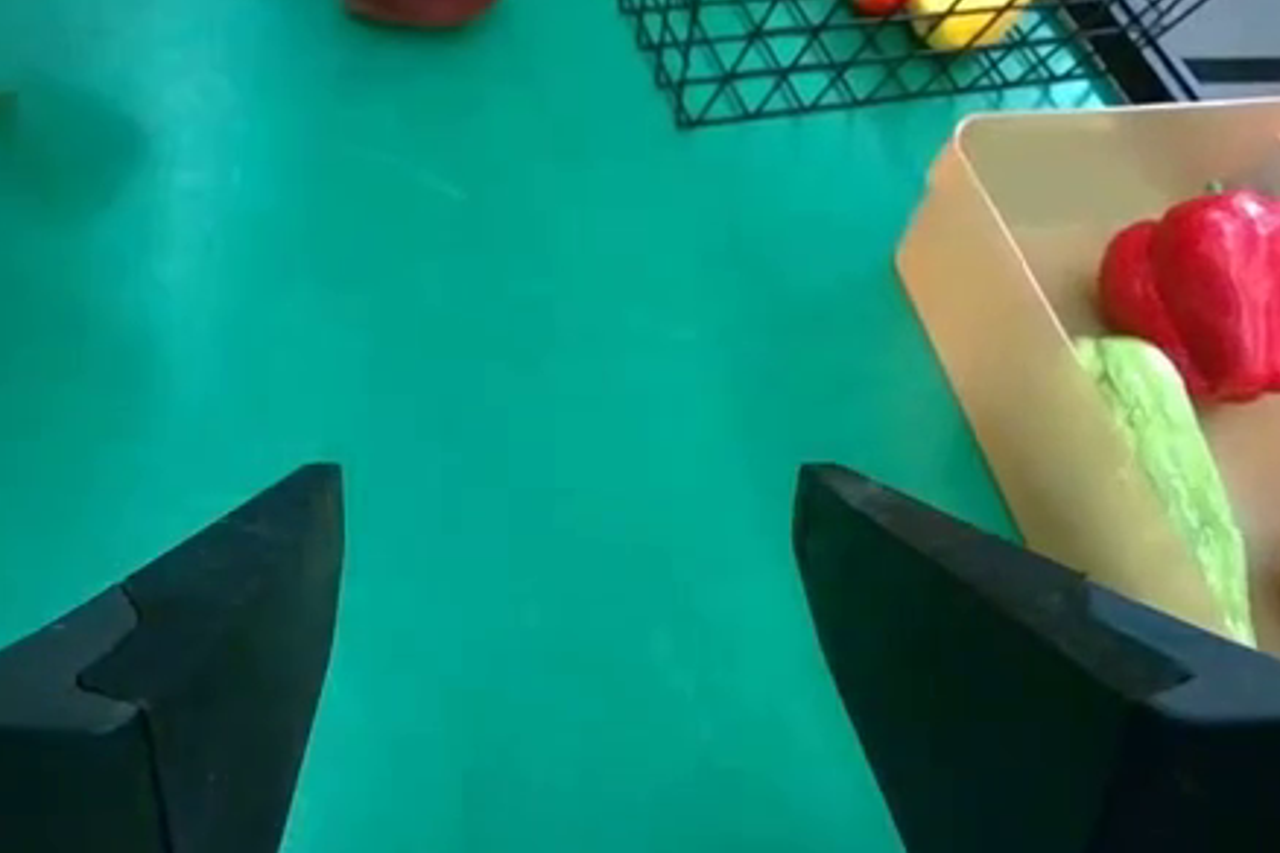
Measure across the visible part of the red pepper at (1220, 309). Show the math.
True span ~ 7.6 cm
Edges: (1220, 194), (1220, 401)
Apparent span = 401 - 194 = 207 px
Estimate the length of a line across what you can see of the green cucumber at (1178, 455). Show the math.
True span ~ 8.6 cm
Edges: (1111, 335), (1247, 578)
Apparent span = sqrt((1247 - 1111)**2 + (578 - 335)**2) = 278 px
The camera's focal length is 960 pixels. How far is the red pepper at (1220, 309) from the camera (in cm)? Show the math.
Depth = focal length * true span / apparent span = 960 * 7.6 / 207 = 35.2 cm
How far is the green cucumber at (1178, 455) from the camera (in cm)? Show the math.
Depth = focal length * true span / apparent span = 960 * 8.6 / 278 = 29.7 cm
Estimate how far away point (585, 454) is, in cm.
33.2
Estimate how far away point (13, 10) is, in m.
0.412
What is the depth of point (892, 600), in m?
0.090
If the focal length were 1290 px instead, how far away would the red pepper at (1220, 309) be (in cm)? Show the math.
Depth = focal length * true span / apparent span = 1290 * 7.6 / 207 = 47.4 cm
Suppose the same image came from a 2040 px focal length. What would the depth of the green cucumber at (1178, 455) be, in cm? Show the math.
Depth = focal length * true span / apparent span = 2040 * 8.6 / 278 = 63.1 cm
